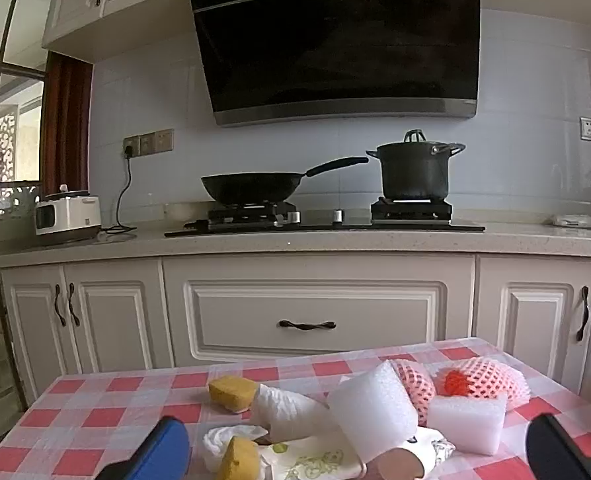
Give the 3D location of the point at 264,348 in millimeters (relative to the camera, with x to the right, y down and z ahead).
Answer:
(-77, 255, 950)

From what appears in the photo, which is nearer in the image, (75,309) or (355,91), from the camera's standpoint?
(75,309)

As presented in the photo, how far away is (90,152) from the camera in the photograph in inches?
67.60

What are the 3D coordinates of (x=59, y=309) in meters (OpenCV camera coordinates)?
(-0.750, 0.184, 1.118)

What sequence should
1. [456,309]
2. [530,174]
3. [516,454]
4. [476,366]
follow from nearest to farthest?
1. [516,454]
2. [476,366]
3. [456,309]
4. [530,174]

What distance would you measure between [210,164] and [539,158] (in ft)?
4.00

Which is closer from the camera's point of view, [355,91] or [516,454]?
[516,454]

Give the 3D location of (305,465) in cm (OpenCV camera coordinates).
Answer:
(0.4, 20.2, 32.9)

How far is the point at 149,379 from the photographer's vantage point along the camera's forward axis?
0.62m

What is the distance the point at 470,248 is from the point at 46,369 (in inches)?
53.67

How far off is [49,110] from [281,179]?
4.195 feet

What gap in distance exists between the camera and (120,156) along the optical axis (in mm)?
1669

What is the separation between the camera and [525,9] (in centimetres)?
117.0

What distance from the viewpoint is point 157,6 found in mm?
1236

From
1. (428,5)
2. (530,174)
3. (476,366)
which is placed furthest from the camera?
(530,174)

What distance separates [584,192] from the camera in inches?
47.30

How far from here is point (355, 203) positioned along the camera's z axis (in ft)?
4.72

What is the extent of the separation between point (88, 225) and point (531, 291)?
149.0 centimetres

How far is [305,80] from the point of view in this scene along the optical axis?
50.61 inches

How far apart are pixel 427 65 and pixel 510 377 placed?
3.457 feet

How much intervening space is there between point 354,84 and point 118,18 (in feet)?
3.04

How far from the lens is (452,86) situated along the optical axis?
1.18m

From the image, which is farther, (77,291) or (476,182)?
(476,182)
